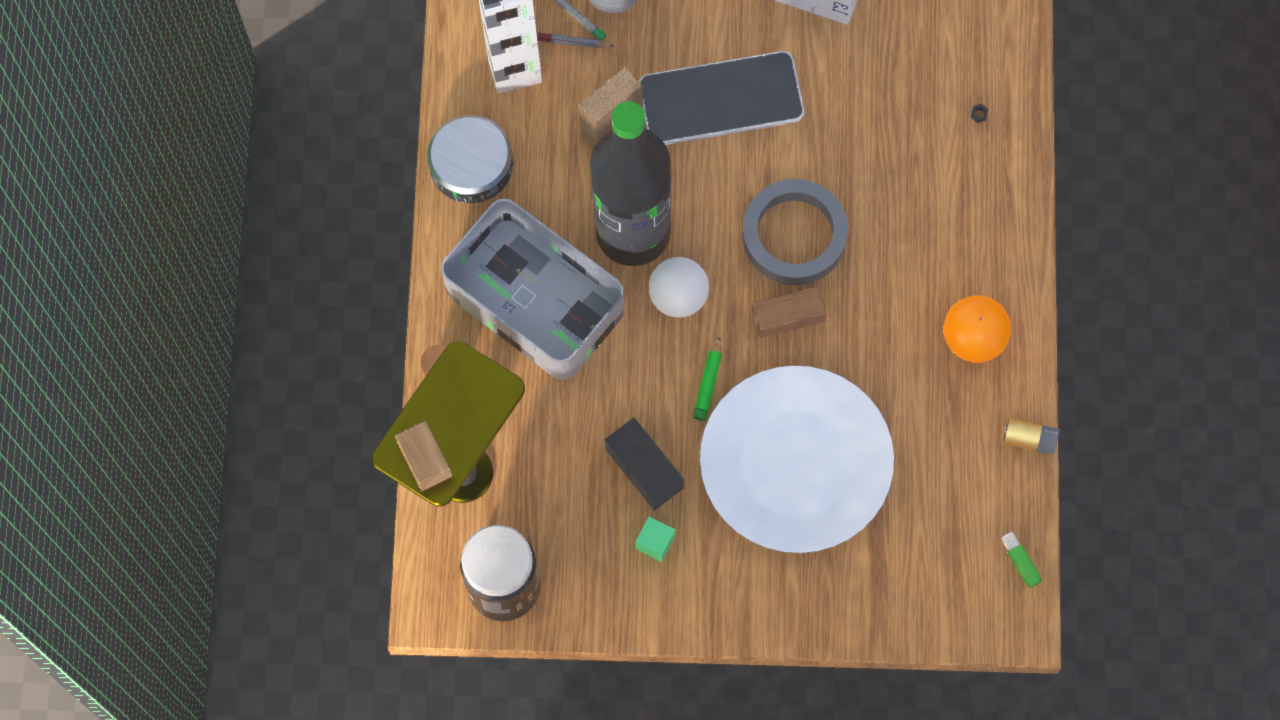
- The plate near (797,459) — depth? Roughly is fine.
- 9 feet.
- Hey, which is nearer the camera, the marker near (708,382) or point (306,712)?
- The marker near (708,382).
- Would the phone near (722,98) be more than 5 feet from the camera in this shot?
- Yes.
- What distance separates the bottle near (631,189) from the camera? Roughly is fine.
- 9 feet.
